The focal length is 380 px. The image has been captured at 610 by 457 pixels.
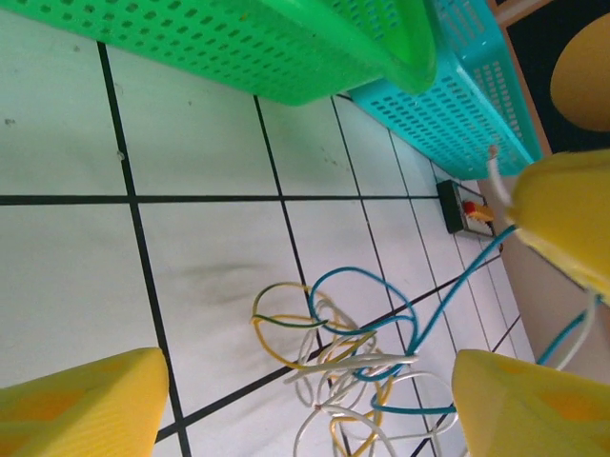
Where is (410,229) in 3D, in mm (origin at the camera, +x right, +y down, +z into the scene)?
(108, -1, 379)

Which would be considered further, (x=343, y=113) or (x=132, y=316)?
(x=343, y=113)

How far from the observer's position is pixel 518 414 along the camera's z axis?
0.066 meters

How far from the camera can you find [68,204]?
0.149 m

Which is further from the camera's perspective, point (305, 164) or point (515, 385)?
point (305, 164)

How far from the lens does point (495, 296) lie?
53.0 centimetres

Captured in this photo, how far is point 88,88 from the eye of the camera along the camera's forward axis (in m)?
0.168

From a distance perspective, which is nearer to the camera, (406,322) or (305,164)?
(305,164)

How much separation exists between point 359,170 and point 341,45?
7.17 inches

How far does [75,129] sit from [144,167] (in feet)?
0.103

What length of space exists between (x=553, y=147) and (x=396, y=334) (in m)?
0.513

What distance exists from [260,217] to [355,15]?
0.572 feet

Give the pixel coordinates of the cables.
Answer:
(348, 367)

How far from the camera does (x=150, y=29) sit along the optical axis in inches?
6.31

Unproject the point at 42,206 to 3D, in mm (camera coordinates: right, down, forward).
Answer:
(-99, -9, 142)

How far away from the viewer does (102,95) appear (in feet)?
0.565

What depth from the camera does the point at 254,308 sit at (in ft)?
0.662

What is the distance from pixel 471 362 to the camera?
0.084 metres
